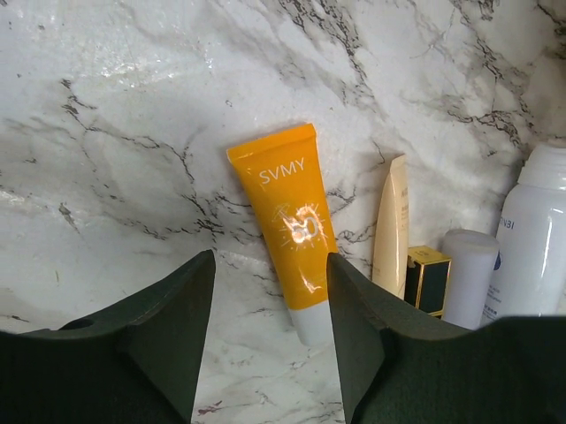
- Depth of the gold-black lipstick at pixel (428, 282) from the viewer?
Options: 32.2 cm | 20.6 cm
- 20.6 cm
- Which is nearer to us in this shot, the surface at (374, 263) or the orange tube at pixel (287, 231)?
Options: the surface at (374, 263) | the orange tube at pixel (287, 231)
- the orange tube at pixel (287, 231)
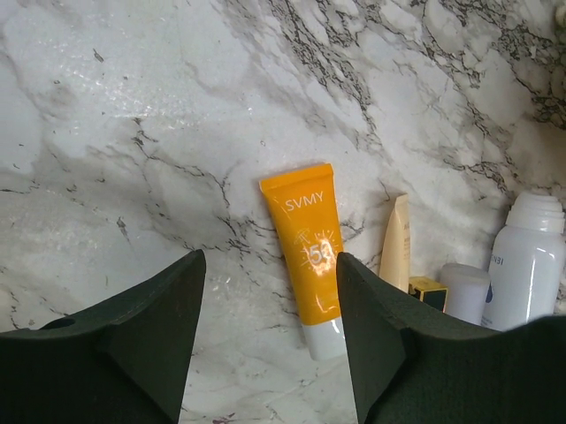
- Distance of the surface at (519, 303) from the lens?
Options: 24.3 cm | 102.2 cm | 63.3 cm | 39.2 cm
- 24.3 cm
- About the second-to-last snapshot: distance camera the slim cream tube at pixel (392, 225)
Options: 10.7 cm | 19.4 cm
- 19.4 cm
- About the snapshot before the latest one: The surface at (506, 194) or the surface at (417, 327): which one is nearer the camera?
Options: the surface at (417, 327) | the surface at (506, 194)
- the surface at (417, 327)
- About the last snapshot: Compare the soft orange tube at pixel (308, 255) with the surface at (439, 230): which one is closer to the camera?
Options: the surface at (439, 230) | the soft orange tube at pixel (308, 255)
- the soft orange tube at pixel (308, 255)
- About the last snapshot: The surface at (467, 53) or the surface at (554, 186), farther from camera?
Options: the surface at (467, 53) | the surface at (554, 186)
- the surface at (554, 186)
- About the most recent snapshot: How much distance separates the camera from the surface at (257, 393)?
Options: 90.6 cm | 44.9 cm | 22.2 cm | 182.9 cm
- 22.2 cm
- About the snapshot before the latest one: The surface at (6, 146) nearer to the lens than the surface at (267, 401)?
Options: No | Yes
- Yes
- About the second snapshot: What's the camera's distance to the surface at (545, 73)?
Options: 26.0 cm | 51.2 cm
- 26.0 cm
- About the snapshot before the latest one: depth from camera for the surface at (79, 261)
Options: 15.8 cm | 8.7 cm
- 15.8 cm
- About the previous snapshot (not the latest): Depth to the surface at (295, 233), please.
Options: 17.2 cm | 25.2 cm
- 17.2 cm
